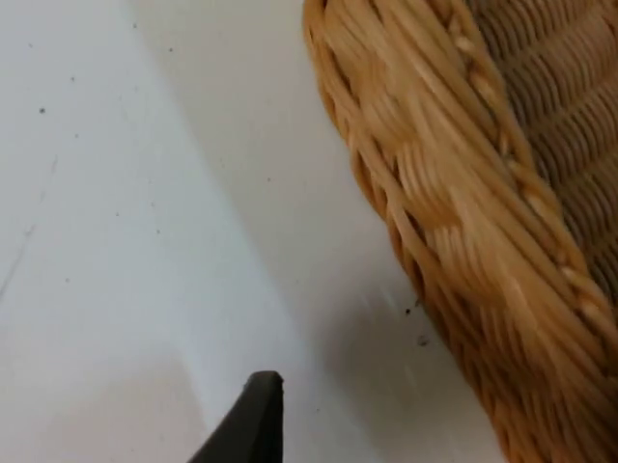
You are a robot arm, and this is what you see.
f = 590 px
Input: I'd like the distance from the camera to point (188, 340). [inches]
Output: around 5.9 inches
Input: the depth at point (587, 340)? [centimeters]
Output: around 12.5 centimeters
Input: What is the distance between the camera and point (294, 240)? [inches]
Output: around 6.7 inches
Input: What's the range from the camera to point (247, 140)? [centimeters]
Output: around 16.7 centimeters
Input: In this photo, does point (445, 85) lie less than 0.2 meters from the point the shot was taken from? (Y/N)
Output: Y
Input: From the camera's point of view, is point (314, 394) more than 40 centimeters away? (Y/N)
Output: N
